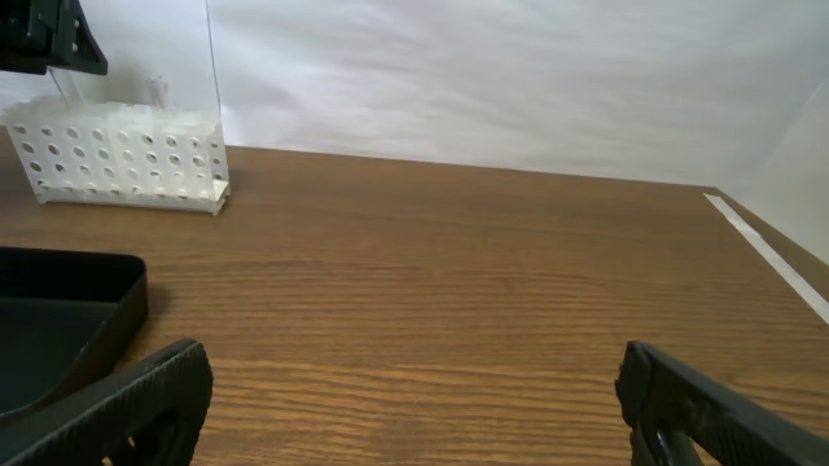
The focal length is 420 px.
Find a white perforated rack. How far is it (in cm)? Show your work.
Pixel: (122, 154)
Opposite edges: (112, 203), (119, 104)
Size in the image = sqrt((119 - 112)^2 + (203 - 104)^2) = 99 px
Actual size: about 10.1 cm
Distance = focal length * actual size / size in the image = 420 * 10.1 / 99 = 42.8 cm
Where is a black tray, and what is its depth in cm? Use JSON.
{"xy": [73, 293], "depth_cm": 32.1}
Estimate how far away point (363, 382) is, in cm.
29.4
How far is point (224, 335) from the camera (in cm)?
31.3
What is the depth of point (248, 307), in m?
0.340
